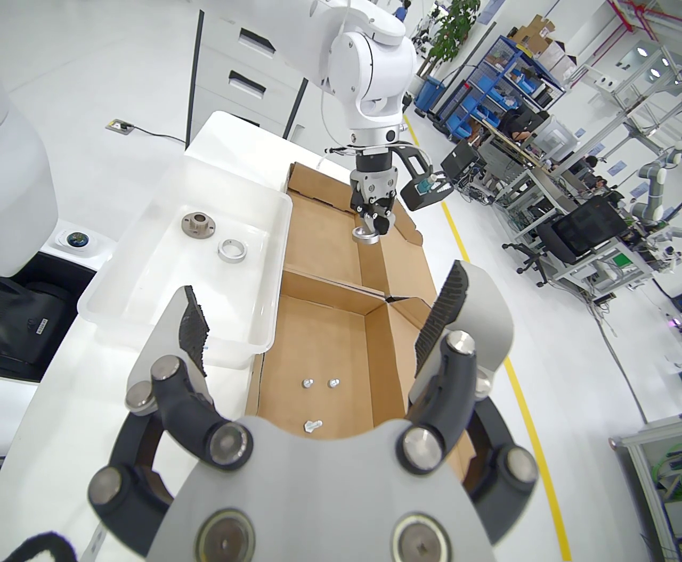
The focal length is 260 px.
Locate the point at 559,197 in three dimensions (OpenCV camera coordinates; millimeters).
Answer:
(3009, -971, 3140)

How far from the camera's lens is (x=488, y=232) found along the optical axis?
3.148m

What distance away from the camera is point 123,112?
146.6cm

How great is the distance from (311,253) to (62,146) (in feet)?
4.931

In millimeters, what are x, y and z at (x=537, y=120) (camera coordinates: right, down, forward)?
(2977, -2152, 3399)

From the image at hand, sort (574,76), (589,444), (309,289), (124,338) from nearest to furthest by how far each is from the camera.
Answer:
1. (124,338)
2. (309,289)
3. (589,444)
4. (574,76)

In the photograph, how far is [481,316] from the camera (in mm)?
83

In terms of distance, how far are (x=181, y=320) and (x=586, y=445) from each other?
284.9 cm

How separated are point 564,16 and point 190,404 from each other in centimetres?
706.4

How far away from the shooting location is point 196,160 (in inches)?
16.19

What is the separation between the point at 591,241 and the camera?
2.619m

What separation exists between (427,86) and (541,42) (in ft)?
6.501

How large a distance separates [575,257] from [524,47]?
3.974 metres

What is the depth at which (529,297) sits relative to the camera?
103.81 inches

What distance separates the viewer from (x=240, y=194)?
0.465 meters

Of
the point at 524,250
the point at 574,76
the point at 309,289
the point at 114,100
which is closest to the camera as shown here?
the point at 309,289

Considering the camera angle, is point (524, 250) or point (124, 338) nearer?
point (124, 338)

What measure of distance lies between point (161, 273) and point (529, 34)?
6567 millimetres

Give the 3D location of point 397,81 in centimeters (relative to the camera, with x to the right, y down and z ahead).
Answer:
(9.1, -25.2, 32.8)

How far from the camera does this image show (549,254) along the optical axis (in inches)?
125.74

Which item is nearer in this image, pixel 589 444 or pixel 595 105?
pixel 589 444

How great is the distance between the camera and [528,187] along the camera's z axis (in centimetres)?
383.9

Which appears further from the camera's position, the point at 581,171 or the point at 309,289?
the point at 581,171
